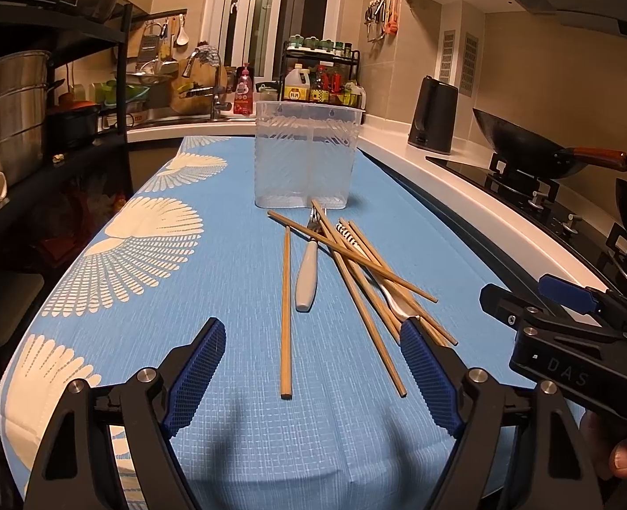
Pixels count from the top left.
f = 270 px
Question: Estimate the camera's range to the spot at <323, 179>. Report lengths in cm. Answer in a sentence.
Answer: The z-distance from the camera to the spot at <323, 179> is 39.0 centimeters.

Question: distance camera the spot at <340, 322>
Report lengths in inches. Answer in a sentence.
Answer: Measured from the camera, the spot at <340, 322> is 8.5 inches away.

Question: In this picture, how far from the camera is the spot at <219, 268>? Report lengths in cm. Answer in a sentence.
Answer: From the lens, the spot at <219, 268> is about 26.3 centimeters away.

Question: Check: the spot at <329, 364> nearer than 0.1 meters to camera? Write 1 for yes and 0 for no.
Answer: 0

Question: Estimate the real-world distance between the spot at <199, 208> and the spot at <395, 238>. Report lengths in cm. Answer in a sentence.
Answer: The segment joining the spot at <199, 208> and the spot at <395, 238> has a length of 28.0 centimeters.

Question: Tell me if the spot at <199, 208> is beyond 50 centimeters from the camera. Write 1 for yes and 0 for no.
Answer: 0

